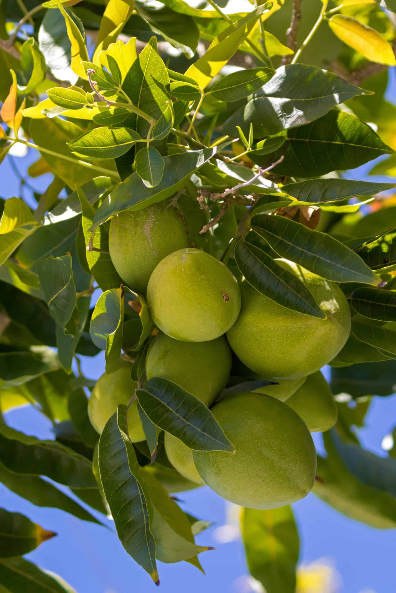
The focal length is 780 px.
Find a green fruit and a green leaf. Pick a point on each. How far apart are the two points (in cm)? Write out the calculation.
Green fruit: at (260, 453), depth ≈ 45.4 cm
Green leaf: at (127, 491), depth ≈ 44.5 cm
Gap across the image ≈ 7.9 cm
Depth gap = 45.4 − 44.5 = 0.9 cm
Distance = √(gap across the image² + depth gap²) = √(7.9² + 0.9²) = 8.0 cm
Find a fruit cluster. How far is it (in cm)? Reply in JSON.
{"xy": [226, 356], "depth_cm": 48.9}
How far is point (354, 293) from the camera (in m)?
0.49
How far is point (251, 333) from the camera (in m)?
0.47
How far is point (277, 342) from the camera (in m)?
0.46
